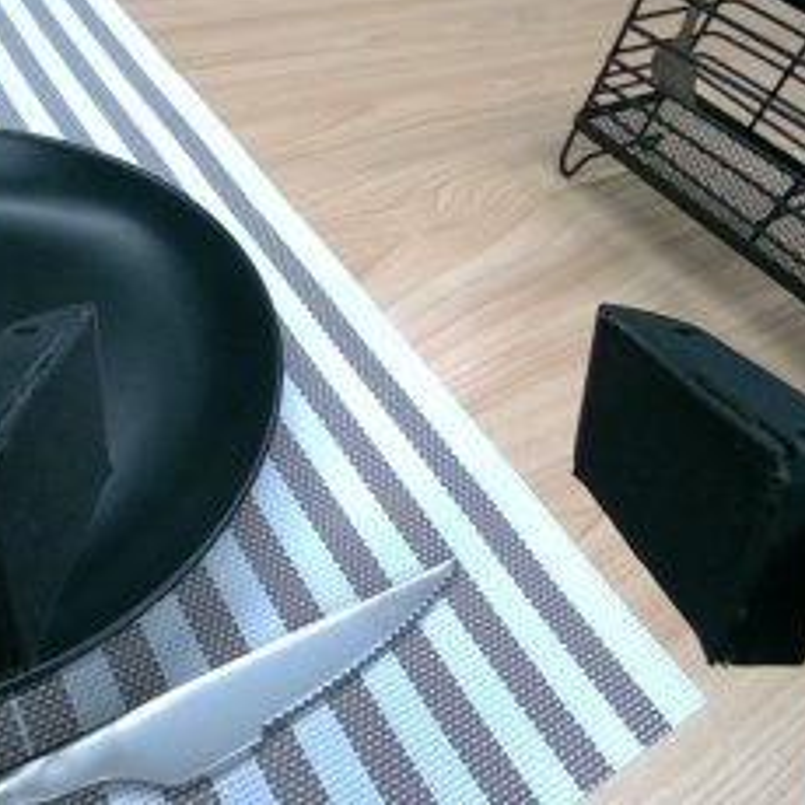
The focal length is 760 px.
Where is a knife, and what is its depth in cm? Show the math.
Location: (236, 708)
Opposite edges: (199, 676), (240, 757)
Apparent size = √((240 - 199)² + (757 - 676)²) = 91 px
Actual size ≈ 2.1 cm
Depth = focal length · actual size / apparent size = 760 · 2.1 / 91 = 17.5 cm
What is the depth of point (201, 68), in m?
0.385
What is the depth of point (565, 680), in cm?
20.5
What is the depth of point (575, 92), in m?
0.431
